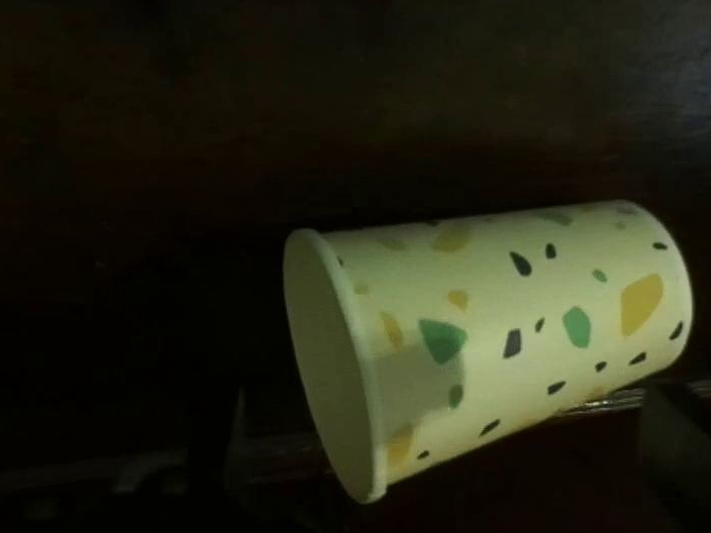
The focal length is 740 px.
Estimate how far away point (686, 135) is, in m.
0.25
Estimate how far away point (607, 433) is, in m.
0.33
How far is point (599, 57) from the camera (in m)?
0.22
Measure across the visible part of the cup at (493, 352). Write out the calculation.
Physical span ≈ 6.5 cm
Edges: (481, 216), (501, 436)
Span in the image = sqrt((501 - 481)^2 + (436 - 216)^2) = 221 px
